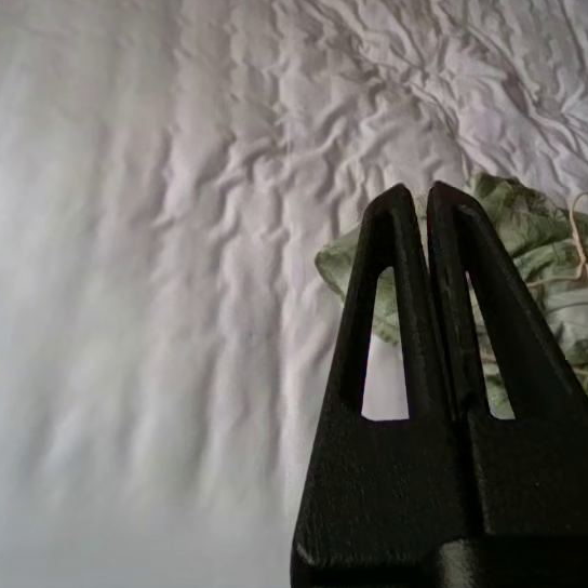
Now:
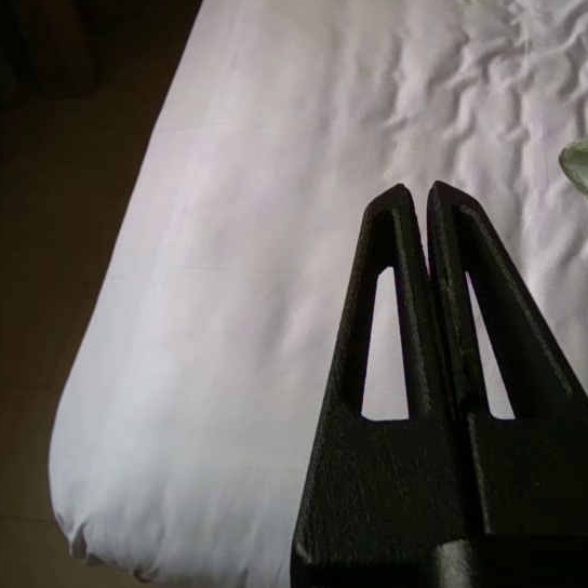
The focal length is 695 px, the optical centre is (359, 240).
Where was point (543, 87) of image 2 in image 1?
[302, 188]
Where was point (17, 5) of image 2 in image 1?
out of view
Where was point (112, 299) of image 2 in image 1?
out of view
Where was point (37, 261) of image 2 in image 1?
out of view
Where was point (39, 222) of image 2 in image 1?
out of view
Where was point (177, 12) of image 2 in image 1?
out of view
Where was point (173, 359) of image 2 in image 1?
out of view
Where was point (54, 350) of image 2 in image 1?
out of view
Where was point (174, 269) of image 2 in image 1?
out of view
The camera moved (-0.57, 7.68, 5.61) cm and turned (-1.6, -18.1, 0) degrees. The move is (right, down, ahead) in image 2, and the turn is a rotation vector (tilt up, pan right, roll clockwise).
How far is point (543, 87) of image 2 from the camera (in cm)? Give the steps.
Match in image 1: (302, 188)
Lens distortion: small
With the camera's turn undone = (302, 188) rotated by (1.6, 18.1, 0) degrees = (525, 167)
Parallax in y = 167 − 87 = 80 px
Pixels from centre = 167 − 240 = -73 px
Depth = (focal length × move down − pixels from centre × move ahead) ÷ parallax = (695 × 7.68 − (-73) × 5.61) ÷ 80 = (5337.6 − (-409.53)) ÷ 80 = 5747.13 ÷ 80 = 71.8 cm
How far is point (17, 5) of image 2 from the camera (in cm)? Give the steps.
Match in image 1: out of view, so can't triangulate
Depth by eye ≈ 121.8 cm
